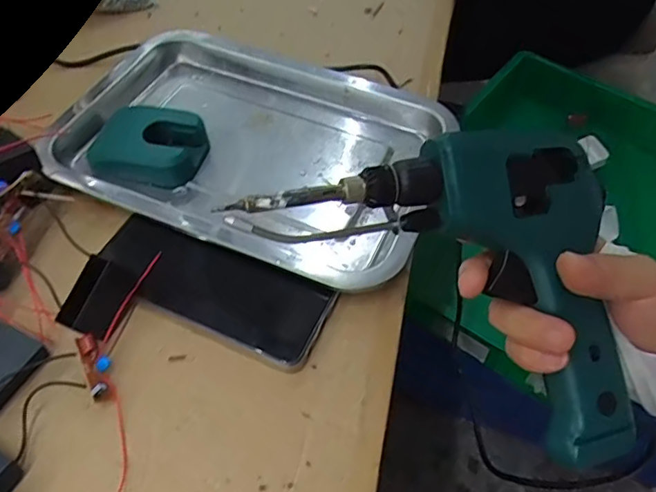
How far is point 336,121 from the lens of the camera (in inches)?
18.96

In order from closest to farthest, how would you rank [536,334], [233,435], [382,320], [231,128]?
[536,334] → [233,435] → [382,320] → [231,128]

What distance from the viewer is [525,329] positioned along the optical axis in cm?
26.4

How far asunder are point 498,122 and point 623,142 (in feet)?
0.844

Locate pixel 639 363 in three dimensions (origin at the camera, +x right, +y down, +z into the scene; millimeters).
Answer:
(162, 61, 278)

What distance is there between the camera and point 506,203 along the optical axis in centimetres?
25.5

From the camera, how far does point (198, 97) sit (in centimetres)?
49.7

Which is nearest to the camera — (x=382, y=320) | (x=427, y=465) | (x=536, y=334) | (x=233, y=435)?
(x=536, y=334)

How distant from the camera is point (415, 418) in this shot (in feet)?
3.680

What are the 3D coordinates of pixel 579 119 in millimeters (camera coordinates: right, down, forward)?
(475, -238, 1012)

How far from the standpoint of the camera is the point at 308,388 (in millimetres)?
336

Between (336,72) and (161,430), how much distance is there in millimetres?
339

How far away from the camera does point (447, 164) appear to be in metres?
0.248

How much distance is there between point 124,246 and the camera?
0.392 meters

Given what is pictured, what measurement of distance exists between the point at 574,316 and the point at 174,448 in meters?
0.232

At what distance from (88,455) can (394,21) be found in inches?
19.66

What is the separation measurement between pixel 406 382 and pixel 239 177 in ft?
2.767

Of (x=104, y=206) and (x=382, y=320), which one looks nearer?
(x=382, y=320)

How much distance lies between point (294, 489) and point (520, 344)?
0.148 metres

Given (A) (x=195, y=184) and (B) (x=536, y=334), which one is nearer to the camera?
(B) (x=536, y=334)

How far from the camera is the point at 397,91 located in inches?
19.00

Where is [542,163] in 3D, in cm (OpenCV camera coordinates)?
(10.6, -4.1, 26.6)

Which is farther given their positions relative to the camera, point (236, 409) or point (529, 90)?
point (529, 90)
